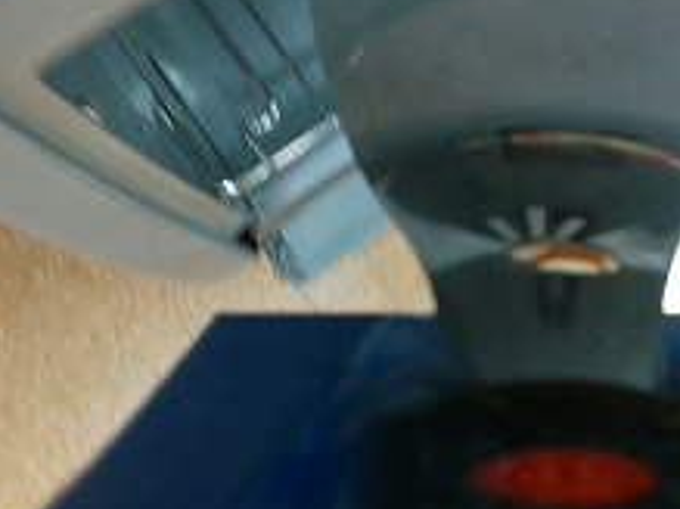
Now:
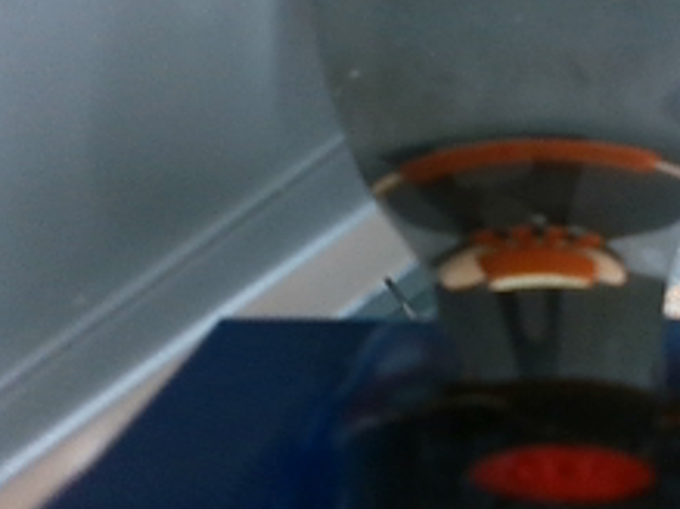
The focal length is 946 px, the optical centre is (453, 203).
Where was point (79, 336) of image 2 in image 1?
out of view
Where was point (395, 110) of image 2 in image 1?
moved
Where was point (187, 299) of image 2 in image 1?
out of view
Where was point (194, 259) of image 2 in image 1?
out of view
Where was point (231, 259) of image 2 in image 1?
out of view
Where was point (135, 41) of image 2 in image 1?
out of view
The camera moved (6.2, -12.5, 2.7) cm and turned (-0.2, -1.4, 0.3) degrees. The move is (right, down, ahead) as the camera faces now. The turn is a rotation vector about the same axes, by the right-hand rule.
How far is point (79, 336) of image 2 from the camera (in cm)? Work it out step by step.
Same point in image 1: out of view, so can't triangulate
Depth ≈ 12.1 cm
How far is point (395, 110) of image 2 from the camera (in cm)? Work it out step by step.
Same point in image 1: it moved, so can't triangulate
Depth ≈ 9.5 cm
